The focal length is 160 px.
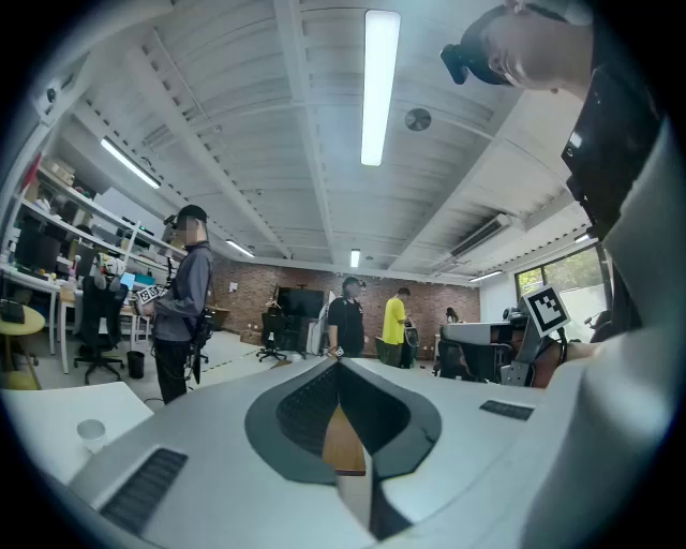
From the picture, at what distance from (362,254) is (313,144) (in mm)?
3261

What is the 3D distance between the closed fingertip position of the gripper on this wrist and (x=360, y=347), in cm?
187.8

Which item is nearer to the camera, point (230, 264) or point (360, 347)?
point (360, 347)

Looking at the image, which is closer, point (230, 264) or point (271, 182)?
point (271, 182)

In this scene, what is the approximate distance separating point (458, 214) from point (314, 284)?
3.939 metres

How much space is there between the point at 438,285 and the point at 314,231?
159.49 inches

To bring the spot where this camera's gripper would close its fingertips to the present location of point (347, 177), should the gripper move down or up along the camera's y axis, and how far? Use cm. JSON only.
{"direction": "up", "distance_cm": 134.4}

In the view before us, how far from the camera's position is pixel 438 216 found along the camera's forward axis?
7.375 feet

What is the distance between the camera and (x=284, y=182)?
2.192 metres

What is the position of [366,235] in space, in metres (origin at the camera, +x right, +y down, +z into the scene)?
(0.501, -0.838, 3.535)

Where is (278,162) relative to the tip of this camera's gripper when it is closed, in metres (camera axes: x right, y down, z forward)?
(-0.862, -1.505, 1.702)

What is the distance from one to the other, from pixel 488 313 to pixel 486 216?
3.686 metres

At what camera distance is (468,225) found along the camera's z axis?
2.613 metres

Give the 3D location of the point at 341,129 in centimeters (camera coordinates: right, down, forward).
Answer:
(-2.0, -146.7, 134.1)

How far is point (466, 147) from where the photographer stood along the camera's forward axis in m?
1.246

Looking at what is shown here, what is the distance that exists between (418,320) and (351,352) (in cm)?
351.3

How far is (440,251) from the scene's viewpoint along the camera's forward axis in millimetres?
3659

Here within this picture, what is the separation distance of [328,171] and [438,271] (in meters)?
3.912

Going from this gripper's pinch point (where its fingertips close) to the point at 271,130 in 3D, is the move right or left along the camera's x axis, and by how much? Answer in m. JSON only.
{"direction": "left", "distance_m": 0.792}

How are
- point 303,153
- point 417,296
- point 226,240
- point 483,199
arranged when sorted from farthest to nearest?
1. point 417,296
2. point 226,240
3. point 483,199
4. point 303,153

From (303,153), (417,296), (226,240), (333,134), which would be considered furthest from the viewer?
(417,296)

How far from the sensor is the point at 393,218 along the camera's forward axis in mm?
2811

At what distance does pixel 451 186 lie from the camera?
5.681ft

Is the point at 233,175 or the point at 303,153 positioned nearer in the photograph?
the point at 303,153

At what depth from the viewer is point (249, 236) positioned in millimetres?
3975

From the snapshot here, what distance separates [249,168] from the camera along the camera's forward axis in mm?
1897

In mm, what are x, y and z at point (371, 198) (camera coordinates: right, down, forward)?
(436, -1159, 2391)
